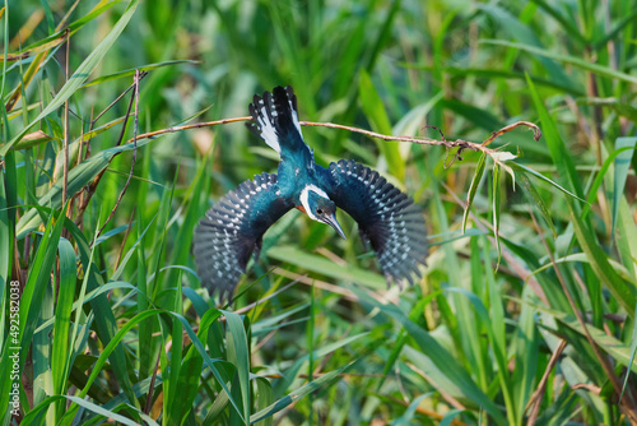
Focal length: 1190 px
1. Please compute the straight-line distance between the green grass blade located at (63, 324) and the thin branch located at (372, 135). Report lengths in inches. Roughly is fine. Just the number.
10
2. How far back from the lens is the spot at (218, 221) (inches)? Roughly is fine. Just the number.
36
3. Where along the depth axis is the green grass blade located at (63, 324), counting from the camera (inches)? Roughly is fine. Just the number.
32
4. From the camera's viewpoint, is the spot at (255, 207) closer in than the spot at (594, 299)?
Yes
